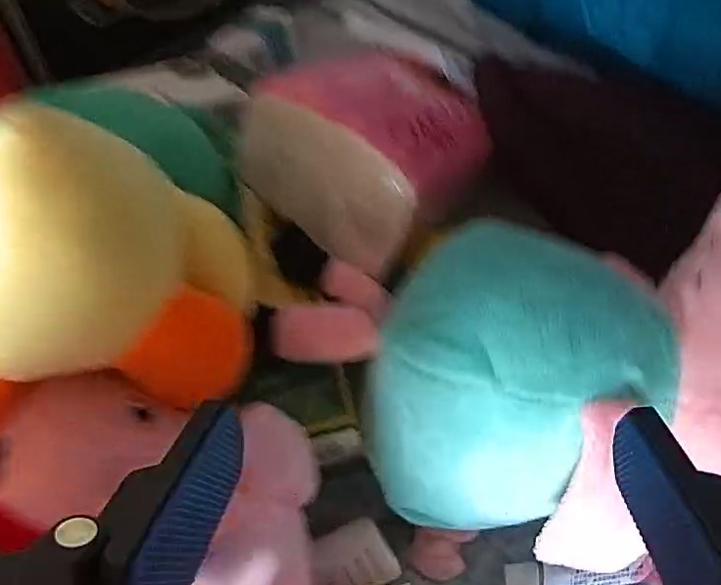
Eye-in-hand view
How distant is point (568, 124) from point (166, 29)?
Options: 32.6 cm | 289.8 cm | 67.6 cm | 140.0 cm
32.6 cm
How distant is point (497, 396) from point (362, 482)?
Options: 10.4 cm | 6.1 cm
10.4 cm
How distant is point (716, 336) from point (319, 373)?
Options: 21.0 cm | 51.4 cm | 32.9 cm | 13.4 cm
13.4 cm
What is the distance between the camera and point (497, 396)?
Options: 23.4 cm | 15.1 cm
15.1 cm
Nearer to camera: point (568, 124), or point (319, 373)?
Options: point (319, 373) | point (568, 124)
point (319, 373)
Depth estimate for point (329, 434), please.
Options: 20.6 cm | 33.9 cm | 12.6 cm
20.6 cm
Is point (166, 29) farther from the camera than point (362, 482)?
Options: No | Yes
Yes
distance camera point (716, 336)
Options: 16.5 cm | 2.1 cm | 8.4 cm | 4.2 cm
16.5 cm
